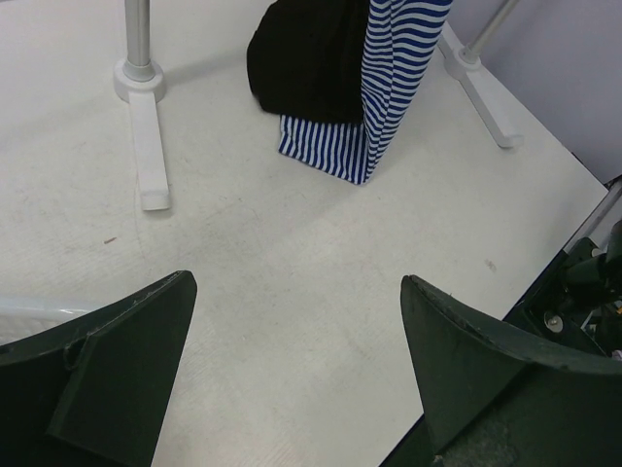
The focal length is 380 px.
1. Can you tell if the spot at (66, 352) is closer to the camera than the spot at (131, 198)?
Yes.
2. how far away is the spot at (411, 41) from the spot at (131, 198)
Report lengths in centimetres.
About 32.7 cm.
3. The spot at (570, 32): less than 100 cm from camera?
Yes.
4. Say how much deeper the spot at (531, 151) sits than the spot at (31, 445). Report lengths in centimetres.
About 58.3 cm.
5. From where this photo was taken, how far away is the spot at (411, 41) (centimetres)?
About 34.7 cm.
